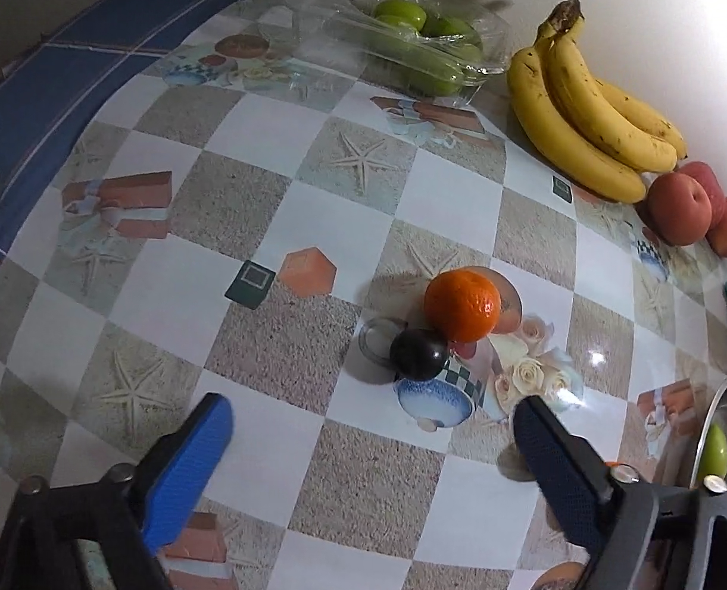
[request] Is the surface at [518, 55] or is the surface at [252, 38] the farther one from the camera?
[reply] the surface at [252, 38]
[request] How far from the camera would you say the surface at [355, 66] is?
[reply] 27.3cm
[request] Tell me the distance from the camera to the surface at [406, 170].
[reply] 23.3cm
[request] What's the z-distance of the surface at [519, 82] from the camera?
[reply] 24.0cm
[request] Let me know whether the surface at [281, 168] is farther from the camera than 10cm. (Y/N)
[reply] Y
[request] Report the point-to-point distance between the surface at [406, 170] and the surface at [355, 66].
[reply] 12.7cm
